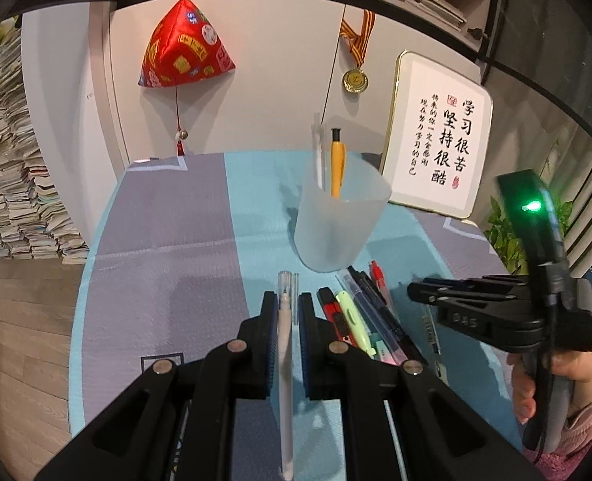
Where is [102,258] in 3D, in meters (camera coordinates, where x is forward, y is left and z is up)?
(0.203, 0.213, -0.021)

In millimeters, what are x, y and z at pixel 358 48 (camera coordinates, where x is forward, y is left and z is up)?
(418, -149, 445)

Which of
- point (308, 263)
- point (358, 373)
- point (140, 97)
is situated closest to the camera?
point (358, 373)

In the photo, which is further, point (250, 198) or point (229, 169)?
point (229, 169)

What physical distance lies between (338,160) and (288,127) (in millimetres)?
424

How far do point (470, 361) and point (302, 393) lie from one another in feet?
0.612

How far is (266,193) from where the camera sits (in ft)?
1.027

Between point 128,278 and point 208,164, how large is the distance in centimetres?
21.5

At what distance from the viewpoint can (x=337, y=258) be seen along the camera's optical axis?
0.230 metres

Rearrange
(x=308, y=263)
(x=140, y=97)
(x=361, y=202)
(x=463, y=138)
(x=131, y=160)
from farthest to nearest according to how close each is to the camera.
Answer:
(x=131, y=160)
(x=140, y=97)
(x=463, y=138)
(x=308, y=263)
(x=361, y=202)

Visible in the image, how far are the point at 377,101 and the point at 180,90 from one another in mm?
496

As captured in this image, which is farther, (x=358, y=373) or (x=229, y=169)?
(x=229, y=169)

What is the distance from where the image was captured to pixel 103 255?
20.6cm

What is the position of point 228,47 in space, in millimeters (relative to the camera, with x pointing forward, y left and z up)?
(377, 140, 409)

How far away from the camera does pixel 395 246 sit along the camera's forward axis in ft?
0.929

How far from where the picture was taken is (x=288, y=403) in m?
0.100

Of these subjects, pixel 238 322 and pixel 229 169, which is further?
pixel 229 169

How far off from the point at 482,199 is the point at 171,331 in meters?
0.973

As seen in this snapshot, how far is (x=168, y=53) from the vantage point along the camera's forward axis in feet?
0.800

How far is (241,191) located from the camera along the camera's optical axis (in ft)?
1.011

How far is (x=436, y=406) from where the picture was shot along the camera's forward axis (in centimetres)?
4.9

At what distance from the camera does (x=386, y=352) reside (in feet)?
0.601

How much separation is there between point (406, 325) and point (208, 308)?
0.190 metres
